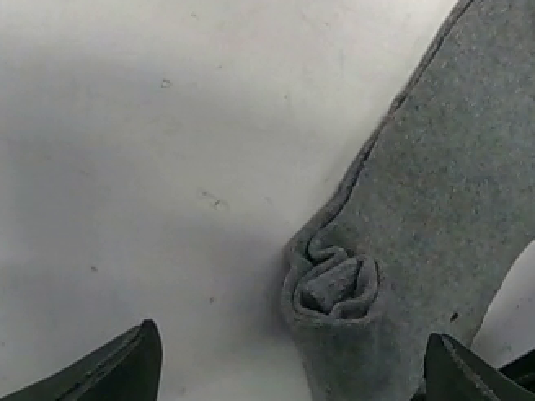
the grey sock L/R: right
